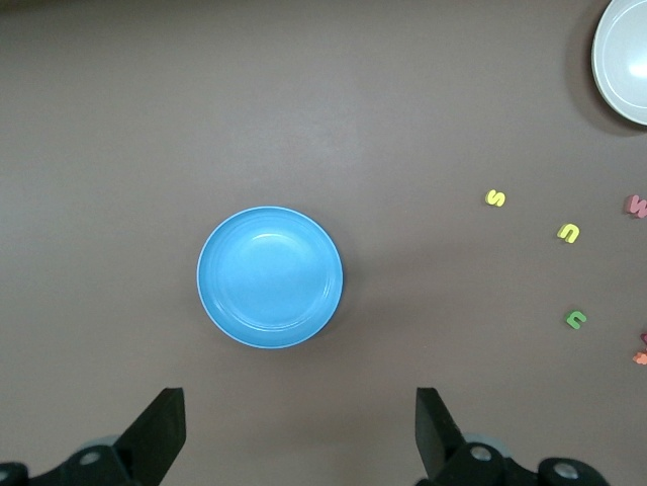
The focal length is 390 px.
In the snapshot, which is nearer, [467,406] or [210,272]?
[210,272]

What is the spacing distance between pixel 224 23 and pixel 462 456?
566 millimetres

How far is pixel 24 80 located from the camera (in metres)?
0.517

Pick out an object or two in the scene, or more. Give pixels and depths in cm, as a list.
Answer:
- blue plate (270, 275): 54.9 cm

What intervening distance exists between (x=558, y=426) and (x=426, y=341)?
25.1 centimetres

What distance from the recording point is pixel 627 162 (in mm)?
547

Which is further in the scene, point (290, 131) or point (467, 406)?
point (467, 406)

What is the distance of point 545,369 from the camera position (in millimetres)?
583

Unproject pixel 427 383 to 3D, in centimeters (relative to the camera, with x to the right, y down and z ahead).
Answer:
(15.0, 20.2, 58.1)

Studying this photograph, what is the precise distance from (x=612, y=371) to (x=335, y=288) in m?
0.441

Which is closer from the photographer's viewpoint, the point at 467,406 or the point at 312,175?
the point at 312,175

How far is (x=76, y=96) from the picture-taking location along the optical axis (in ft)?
1.709

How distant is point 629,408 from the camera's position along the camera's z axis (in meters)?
0.594

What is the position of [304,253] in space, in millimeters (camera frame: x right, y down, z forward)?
(-30, 9, 546)

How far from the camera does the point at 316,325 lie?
1.787ft

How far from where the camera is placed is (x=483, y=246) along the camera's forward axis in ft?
1.829

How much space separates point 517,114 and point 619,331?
356mm

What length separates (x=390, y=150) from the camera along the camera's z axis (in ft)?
1.766
